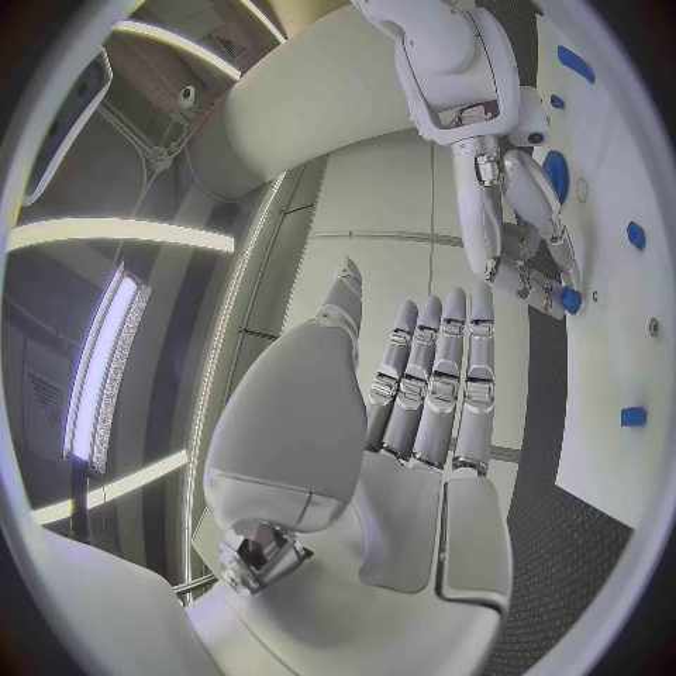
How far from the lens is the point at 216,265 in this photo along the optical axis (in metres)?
1.674

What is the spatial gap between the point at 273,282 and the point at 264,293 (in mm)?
137

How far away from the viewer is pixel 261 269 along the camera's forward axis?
1.830 m

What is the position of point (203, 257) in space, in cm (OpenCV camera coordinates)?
(-137.3, -68.1, 155.1)

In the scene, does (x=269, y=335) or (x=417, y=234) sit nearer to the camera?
(x=417, y=234)

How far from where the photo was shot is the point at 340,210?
4.010ft

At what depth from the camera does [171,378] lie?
1346mm

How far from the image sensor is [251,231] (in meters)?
1.531

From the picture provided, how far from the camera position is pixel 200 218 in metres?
1.513

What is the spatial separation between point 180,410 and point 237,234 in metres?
1.465

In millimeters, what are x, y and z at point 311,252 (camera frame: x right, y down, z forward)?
(-199, -491, 1249)

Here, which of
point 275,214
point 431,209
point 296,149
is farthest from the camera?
point 275,214

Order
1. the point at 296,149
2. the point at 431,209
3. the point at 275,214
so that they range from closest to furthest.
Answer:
the point at 431,209
the point at 296,149
the point at 275,214

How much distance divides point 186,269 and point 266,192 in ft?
3.220

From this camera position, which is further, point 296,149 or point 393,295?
point 296,149

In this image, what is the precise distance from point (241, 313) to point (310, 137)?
1367mm

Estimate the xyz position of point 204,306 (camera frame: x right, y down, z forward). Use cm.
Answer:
(-133.5, -28.1, 158.8)

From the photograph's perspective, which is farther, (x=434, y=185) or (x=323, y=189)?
(x=323, y=189)

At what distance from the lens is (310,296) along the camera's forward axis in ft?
3.834

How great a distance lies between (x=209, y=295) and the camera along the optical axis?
160.3cm

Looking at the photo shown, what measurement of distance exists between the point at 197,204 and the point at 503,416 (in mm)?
2721

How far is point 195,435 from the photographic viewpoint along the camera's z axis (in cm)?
118.4

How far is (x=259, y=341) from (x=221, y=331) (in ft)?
1.132
